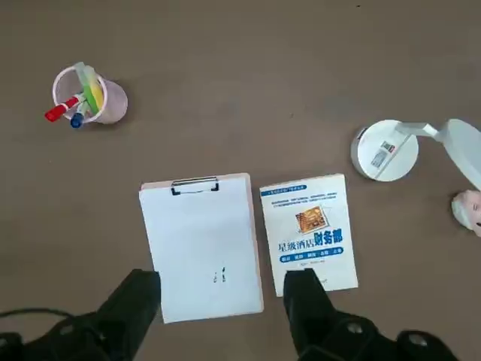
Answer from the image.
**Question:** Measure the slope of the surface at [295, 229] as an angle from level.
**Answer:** 2 degrees

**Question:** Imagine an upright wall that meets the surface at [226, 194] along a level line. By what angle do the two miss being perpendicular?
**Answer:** 1 degree

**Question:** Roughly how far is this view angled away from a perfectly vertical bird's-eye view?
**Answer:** 8 degrees

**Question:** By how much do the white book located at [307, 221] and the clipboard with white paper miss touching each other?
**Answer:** 18 millimeters

